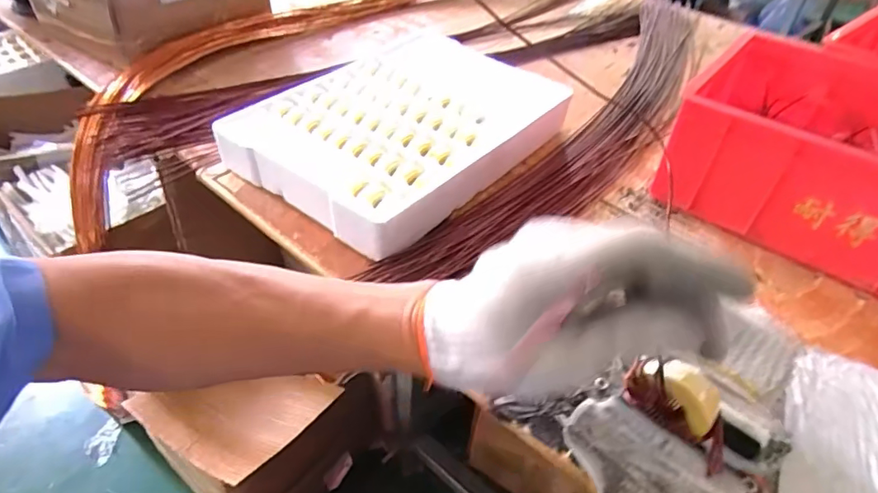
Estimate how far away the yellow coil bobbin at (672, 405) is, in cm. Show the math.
Opposite edges: (628, 370), (717, 420)
Actual size ≈ 5.9 cm
Size in pixels = sqrt((717 - 628)^2 + (420 - 370)^2) = 102 px
Focal length ≈ 520 px
Depth = focal length * actual size / size in pixels = 520 * 5.9 / 102 = 30.1 cm
